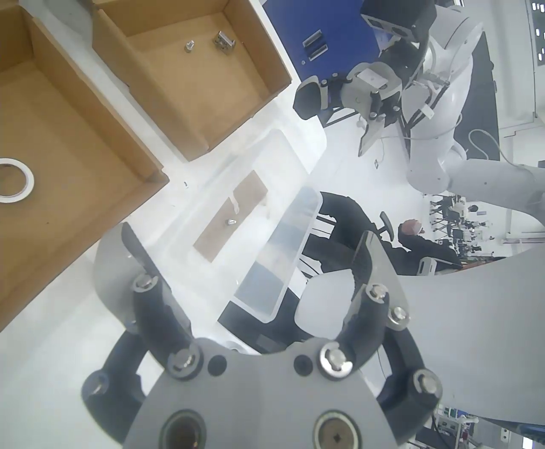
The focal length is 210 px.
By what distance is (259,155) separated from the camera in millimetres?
475

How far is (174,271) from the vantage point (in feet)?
1.08

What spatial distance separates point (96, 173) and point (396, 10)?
38.5 centimetres

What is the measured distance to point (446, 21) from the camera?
0.793 ft

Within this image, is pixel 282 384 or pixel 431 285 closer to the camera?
pixel 282 384

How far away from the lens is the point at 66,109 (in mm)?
242

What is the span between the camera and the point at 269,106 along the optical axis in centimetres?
51.3

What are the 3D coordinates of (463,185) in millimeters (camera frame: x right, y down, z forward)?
(444, -87, 429)

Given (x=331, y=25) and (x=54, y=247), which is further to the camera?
(x=331, y=25)

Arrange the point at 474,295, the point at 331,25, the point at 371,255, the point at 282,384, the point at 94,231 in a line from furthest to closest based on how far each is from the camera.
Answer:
the point at 331,25 → the point at 474,295 → the point at 94,231 → the point at 371,255 → the point at 282,384

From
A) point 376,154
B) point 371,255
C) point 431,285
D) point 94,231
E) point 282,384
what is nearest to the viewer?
point 282,384

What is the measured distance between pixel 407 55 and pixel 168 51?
0.37 m

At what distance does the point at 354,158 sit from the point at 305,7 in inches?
74.43

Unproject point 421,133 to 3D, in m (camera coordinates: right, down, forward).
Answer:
(0.308, -0.178, 0.383)

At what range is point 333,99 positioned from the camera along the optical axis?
297mm

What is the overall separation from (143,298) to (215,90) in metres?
0.45

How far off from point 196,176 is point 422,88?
0.37m

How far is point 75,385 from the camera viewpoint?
9.17 inches

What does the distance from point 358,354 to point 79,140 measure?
0.36 metres

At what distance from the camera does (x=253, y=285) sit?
39.2 centimetres

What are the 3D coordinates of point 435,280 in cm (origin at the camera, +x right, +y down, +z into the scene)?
(30.7, 10.2, 35.1)

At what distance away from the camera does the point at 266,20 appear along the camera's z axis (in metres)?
0.52

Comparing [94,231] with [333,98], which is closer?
[94,231]
